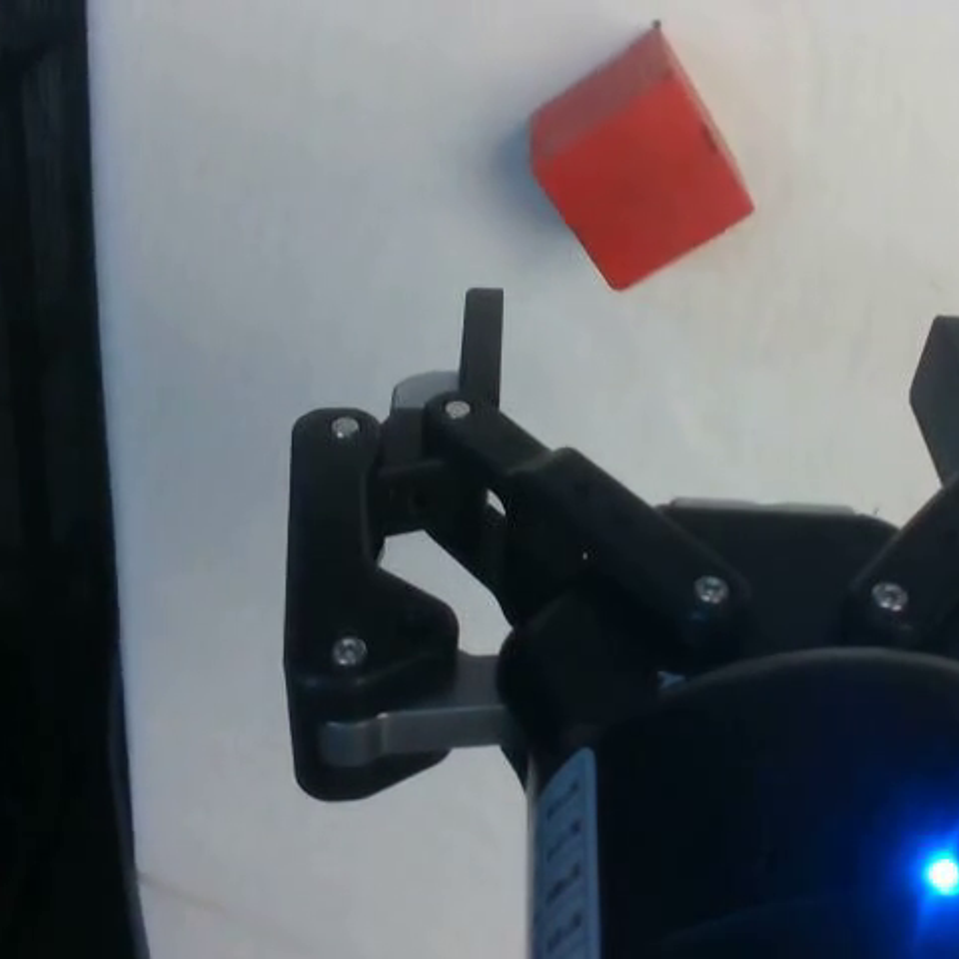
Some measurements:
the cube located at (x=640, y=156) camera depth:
35 cm
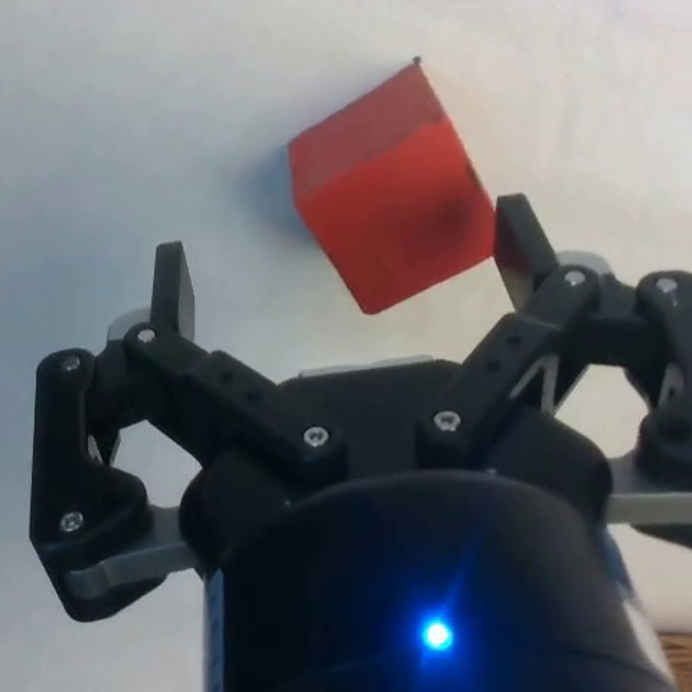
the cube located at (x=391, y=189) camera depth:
25 cm
